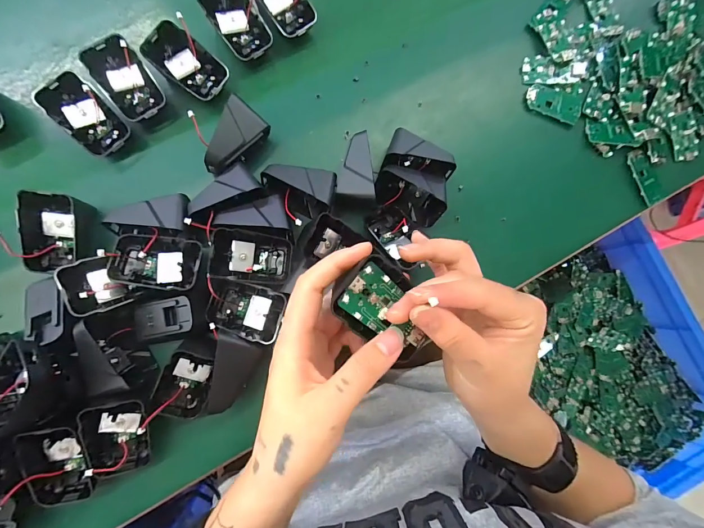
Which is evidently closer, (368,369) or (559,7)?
(368,369)

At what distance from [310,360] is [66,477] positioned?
257 millimetres

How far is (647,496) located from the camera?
283mm

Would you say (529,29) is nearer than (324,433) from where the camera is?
No

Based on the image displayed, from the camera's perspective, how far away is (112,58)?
0.305m

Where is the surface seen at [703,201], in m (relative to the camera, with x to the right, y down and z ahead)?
(1.063, -0.190, 0.998)

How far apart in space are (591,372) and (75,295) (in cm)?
83.5

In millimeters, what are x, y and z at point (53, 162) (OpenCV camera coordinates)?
(-286, -97, 316)

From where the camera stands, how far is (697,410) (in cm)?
67.1

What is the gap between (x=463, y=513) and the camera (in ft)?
0.745

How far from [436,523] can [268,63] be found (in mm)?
438

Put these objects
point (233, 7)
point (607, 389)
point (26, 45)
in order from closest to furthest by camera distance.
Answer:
point (233, 7) → point (26, 45) → point (607, 389)

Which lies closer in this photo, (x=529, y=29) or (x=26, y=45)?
(x=529, y=29)

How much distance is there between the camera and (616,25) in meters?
0.375

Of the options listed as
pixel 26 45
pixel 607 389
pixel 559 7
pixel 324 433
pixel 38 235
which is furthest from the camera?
pixel 607 389

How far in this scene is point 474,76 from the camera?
14.48 inches

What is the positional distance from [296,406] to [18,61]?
725 mm

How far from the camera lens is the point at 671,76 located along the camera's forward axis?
360 millimetres

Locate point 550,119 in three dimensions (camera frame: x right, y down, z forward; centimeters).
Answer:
(22.3, -16.3, 37.1)

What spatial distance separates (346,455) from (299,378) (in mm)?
166

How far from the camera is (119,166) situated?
0.325 meters

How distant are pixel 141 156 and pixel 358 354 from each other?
12.11 inches

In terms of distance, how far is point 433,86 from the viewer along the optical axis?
36.2cm
